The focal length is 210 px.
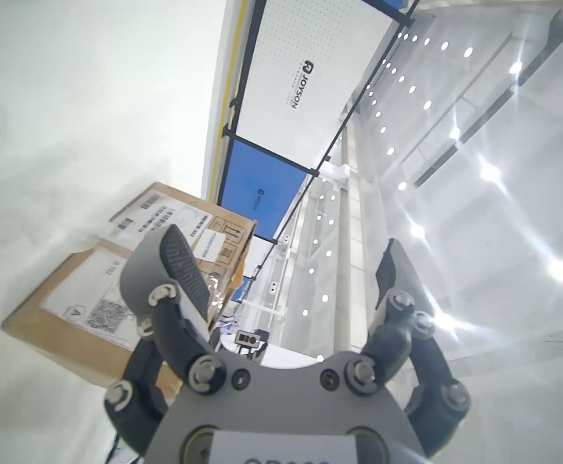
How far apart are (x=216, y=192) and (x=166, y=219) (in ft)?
9.659

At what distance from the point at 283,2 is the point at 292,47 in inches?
11.88

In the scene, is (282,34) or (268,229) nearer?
(282,34)

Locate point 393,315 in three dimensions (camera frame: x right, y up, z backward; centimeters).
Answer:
(4.0, -3.2, -7.9)

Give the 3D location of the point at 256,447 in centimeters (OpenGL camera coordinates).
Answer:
(-0.7, -5.0, -4.6)

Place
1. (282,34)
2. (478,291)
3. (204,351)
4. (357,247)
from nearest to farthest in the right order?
(204,351) → (282,34) → (478,291) → (357,247)

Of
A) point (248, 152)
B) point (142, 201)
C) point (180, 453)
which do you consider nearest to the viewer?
point (180, 453)

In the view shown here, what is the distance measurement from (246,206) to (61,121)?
2.929 m

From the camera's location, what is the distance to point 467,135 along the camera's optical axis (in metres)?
4.454

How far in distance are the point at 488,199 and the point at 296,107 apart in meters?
4.319

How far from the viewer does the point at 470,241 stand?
4.047 m

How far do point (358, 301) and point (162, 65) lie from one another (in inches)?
251.32

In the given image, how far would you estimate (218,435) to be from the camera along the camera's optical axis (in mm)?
47

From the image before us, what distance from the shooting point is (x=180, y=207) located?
0.993ft

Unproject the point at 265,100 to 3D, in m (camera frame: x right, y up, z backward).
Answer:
(-0.222, 1.291, -2.025)

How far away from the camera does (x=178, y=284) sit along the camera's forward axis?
0.280 feet

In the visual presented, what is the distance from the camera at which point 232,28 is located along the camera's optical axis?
4.909ft

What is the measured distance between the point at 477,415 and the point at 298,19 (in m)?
6.005

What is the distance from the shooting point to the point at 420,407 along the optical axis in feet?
0.204

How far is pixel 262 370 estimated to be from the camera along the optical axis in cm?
6.2

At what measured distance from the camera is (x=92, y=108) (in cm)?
16.8

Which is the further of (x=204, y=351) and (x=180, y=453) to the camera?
(x=204, y=351)
